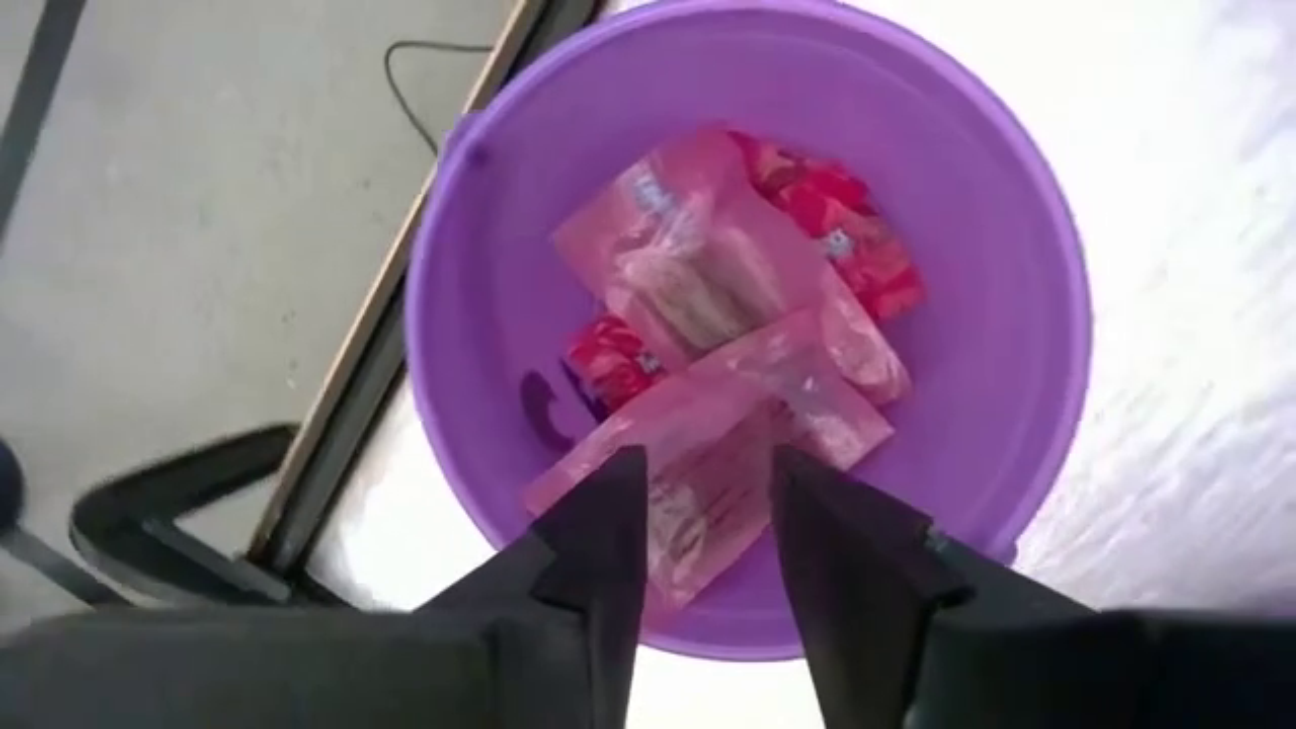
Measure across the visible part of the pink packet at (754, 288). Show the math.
True span ≈ 5.6 cm
Endpoints: (662, 361), (813, 243)
Span in pixels = sqrt((813 - 662)^2 + (361 - 243)^2) = 192 px
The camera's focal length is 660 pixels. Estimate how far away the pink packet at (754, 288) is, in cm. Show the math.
Distance = focal length * true span / span in pixels = 660 * 5.6 / 192 = 19.2 cm
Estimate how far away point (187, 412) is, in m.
1.246
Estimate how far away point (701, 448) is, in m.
0.157
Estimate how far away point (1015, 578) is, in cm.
6.4
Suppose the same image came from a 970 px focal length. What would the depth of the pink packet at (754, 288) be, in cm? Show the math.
Distance = focal length * true span / span in pixels = 970 * 5.6 / 192 = 28.3 cm
